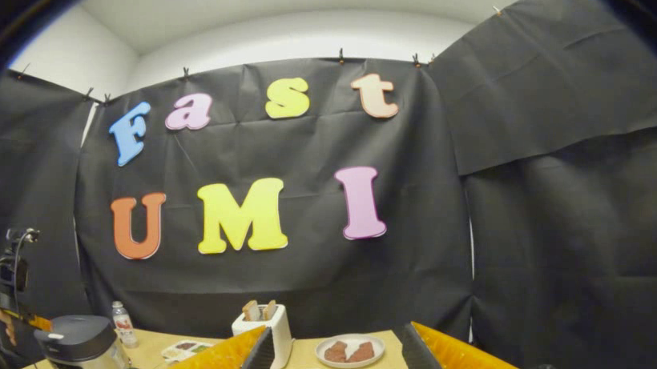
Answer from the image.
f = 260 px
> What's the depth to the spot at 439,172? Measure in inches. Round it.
Approximately 40 inches.
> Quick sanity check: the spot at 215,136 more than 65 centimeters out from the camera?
Yes.
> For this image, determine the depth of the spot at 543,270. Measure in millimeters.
Approximately 551 millimeters.
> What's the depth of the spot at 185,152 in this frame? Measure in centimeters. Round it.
Approximately 101 centimeters.
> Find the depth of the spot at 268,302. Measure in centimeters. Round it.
Approximately 83 centimeters.
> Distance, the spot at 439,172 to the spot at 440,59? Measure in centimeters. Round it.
Approximately 74 centimeters.
